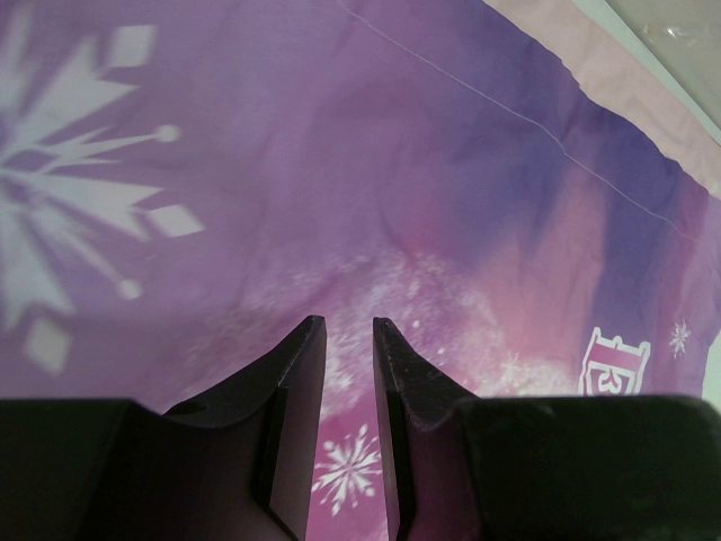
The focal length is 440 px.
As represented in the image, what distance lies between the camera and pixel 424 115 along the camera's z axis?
212 millimetres

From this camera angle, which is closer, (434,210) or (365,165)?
(365,165)

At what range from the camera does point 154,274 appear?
159mm

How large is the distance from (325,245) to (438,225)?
6.4 centimetres

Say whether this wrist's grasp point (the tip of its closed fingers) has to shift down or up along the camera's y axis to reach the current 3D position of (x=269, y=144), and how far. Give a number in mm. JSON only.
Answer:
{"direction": "up", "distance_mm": 69}

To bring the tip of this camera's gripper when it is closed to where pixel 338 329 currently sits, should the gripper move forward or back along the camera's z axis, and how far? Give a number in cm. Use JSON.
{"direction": "forward", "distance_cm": 4.8}

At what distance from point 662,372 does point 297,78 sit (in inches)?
14.58

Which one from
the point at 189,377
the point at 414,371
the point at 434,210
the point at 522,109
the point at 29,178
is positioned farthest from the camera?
the point at 522,109

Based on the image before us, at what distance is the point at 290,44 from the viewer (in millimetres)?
176

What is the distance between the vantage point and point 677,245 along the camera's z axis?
0.356 metres

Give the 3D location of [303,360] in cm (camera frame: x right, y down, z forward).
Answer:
(-1.4, 2.0, 10.4)

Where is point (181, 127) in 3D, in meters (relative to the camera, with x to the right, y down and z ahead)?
(-0.066, -0.054, 0.159)

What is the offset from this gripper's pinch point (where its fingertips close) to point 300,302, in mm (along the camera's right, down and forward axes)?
(-21, -5, 38)

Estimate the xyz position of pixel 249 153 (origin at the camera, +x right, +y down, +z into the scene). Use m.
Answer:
(-0.045, -0.048, 0.172)

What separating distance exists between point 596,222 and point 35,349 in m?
0.310

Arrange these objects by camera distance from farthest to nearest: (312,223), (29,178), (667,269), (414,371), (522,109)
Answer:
(667,269) > (522,109) > (312,223) > (29,178) > (414,371)

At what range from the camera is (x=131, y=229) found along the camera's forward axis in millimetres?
154

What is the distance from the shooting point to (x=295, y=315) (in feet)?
0.612

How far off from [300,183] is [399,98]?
0.212ft

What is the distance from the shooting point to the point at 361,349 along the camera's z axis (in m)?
0.205

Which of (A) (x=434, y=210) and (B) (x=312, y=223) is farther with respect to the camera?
(A) (x=434, y=210)

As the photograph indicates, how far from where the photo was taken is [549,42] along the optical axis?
0.255m

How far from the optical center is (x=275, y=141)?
177 millimetres

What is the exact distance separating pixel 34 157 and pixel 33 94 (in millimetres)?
19

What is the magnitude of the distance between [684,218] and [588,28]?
0.181m

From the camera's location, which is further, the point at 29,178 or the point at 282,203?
the point at 282,203

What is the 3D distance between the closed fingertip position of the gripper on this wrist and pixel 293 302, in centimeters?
4.4
